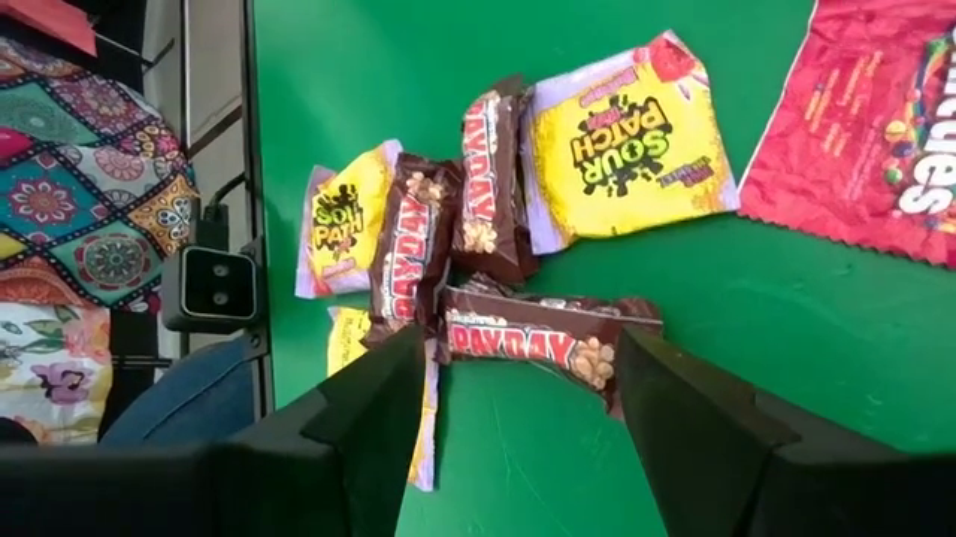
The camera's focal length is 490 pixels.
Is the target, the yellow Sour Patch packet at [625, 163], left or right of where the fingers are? Easy: right.
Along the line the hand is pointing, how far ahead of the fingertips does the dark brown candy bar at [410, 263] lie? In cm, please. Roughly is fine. 10 centimetres ahead.
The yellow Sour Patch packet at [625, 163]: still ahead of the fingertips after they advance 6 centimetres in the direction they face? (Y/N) Y.
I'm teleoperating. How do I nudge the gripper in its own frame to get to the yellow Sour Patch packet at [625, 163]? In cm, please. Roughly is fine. Go 5 centimetres right, 3 centimetres up and 10 centimetres forward.
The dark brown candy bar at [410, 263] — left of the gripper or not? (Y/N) Y.
